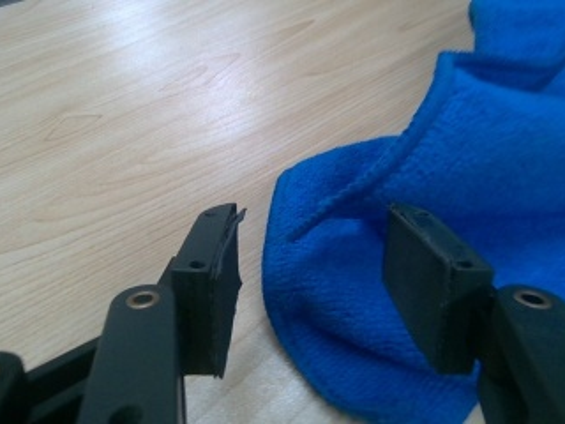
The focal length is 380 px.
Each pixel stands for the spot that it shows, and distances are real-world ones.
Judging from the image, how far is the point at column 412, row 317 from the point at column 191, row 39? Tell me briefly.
They're about 9.8 inches apart.

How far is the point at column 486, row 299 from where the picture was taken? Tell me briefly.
About 2.9 inches from the camera.

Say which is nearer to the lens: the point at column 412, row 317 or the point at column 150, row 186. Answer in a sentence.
The point at column 412, row 317 is closer to the camera.

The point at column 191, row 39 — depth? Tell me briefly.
It's roughly 10.5 inches from the lens.

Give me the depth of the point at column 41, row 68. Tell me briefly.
It's roughly 9.6 inches from the lens.

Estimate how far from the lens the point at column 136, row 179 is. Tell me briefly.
Roughly 7.1 inches.

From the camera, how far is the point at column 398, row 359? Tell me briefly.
Close to 4.9 inches.

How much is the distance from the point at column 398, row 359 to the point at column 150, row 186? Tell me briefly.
About 5.0 inches.

